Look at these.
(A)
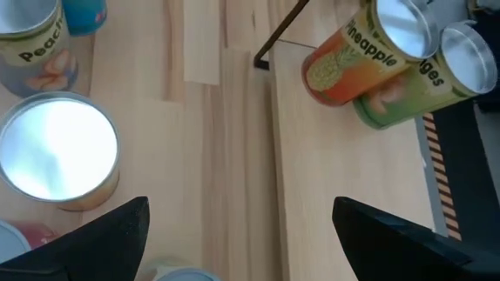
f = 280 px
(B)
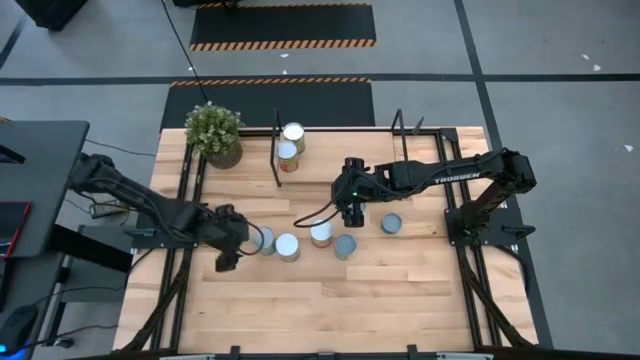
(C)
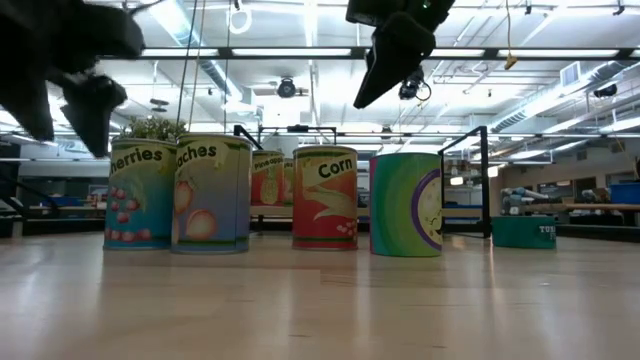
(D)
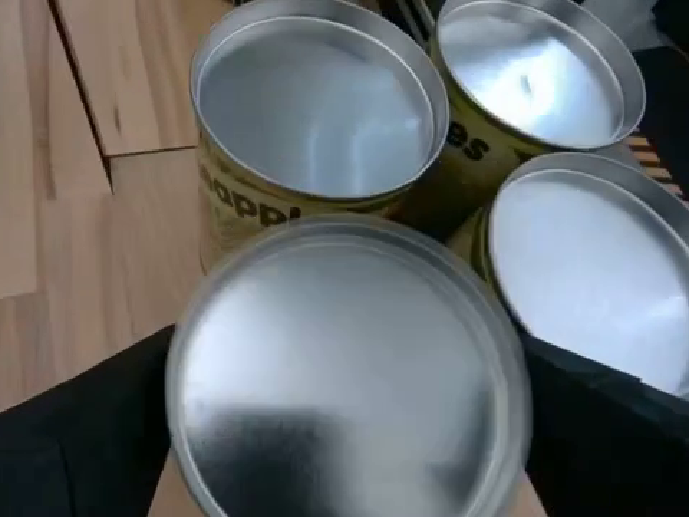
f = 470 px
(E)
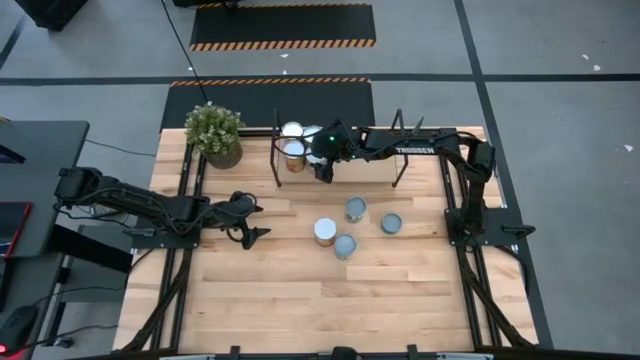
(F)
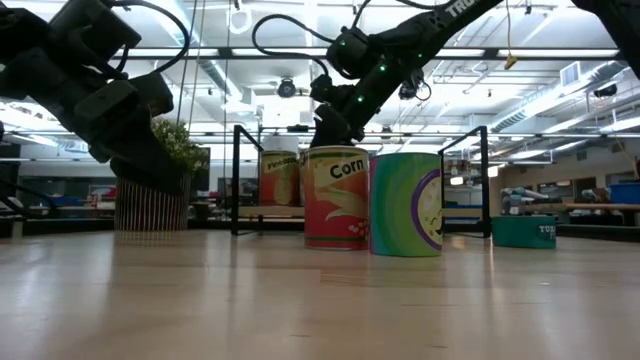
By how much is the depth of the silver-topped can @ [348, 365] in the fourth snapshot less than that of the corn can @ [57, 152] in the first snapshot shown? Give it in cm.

7.9 centimetres

